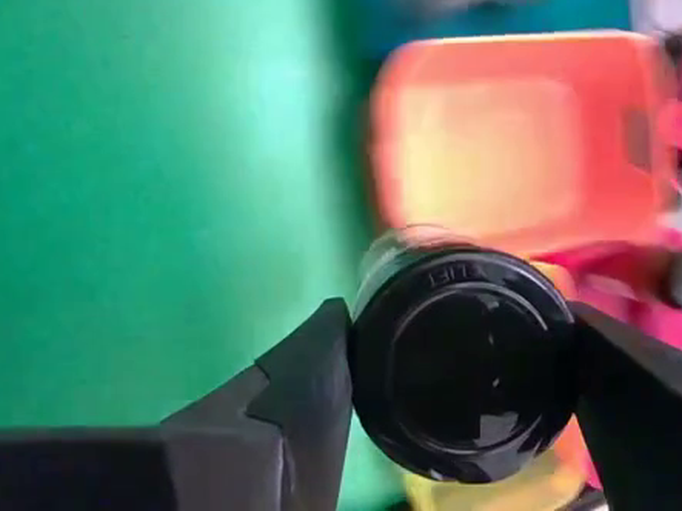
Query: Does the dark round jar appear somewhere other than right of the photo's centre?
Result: No.
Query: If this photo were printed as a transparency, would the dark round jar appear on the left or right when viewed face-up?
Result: Right.
